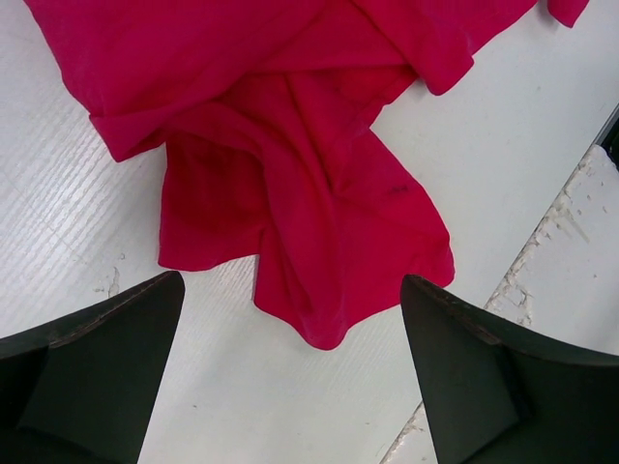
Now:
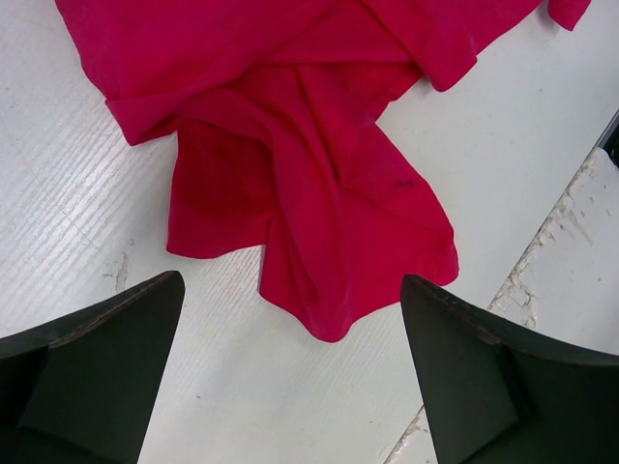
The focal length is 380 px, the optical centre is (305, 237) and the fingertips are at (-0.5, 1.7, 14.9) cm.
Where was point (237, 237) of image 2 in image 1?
[230, 248]
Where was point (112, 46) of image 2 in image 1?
[94, 62]
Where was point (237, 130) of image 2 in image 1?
[227, 144]
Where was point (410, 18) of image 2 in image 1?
[405, 20]
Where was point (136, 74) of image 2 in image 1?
[120, 91]
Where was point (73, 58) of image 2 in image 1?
[54, 70]
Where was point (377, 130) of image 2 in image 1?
[371, 135]
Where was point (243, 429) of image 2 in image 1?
[238, 434]
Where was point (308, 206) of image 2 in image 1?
[301, 218]
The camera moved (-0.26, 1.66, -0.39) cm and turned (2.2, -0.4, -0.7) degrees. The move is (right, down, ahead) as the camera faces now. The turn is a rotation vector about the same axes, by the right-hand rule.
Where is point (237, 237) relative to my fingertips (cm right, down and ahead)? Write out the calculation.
Same point in image 1: (230, 248)
Lens distortion: small
Without the rotation = (230, 248) rotated by (-2.2, 0.4, 0.7) degrees = (232, 262)
Shift in y = 262 − 237 = 25 px
Pixels from centre = 262 − 237 = 25 px
Depth = (focal length × move down − pixels from centre × move ahead) ÷ shift = (380 × 1.66 − 25 × (-0.39)) ÷ 25 = (630.8 − (-9.75)) ÷ 25 = 640.55 ÷ 25 = 25.6 cm
Right of the camera = (x − centre x) × depth ÷ focal length = (237 − 305) × 25.6 ÷ 380 = -4.6 cm
Down from the camera = (y − centre y) × depth ÷ focal length = (237 − 237) × 25.6 ÷ 380 = 0.0 cm
From the fingertips = (right, down, depth) − fingertips = (-4.6, 0.0, 25.6) − (-0.5, 1.7, 14.9) = (-4.1, -1.7, 10.7) cm
Between the fingers? no
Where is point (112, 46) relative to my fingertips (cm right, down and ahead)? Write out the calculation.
Same point in image 1: (94, 62)
Lens distortion: small
Without the rotation = (94, 62) rotated by (-2.2, 0.4, 0.7) degrees = (103, 78)
Shift in y = 78 − 46 = 32 px
Pixels from centre = 78 − 237 = -159 px
Depth = (focal length × move down − pixels from centre × move ahead) ÷ shift = (380 × 1.66 − (-159) × (-0.39)) ÷ 32 = (630.8 − 62.01) ÷ 32 = 568.79 ÷ 32 = 17.8 cm
Right of the camera ≈ -9.2 cm
Down from the camera ≈ -9.1 cm
From the fingertips = (right, down, depth) − fingertips = (-9.2, -9.1, 17.8) − (-0.5, 1.7, 14.9) = (-8.7, -10.8, 2.9) cm
Between the fingers? no
